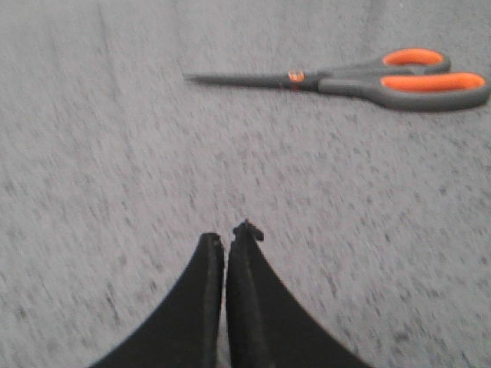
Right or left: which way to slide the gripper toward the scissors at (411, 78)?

right

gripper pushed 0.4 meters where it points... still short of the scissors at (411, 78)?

no

